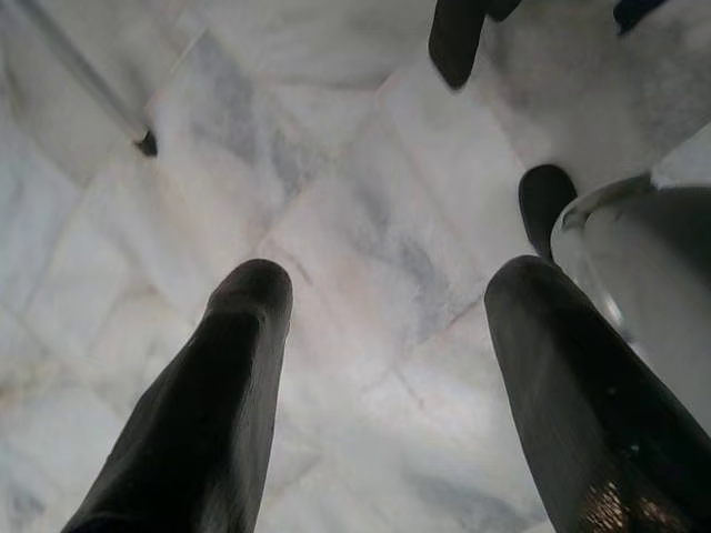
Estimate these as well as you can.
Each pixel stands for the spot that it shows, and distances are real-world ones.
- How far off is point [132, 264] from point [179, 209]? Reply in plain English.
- approx 13.5 cm
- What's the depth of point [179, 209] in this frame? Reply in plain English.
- Maybe 67.1 cm.
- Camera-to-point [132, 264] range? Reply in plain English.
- 71.6 cm or so.
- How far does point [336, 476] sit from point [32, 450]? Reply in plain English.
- They're about 64.2 cm apart.
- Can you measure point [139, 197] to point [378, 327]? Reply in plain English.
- Roughly 42.0 cm in a straight line.
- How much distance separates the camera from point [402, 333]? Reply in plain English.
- 63.6 cm, roughly.
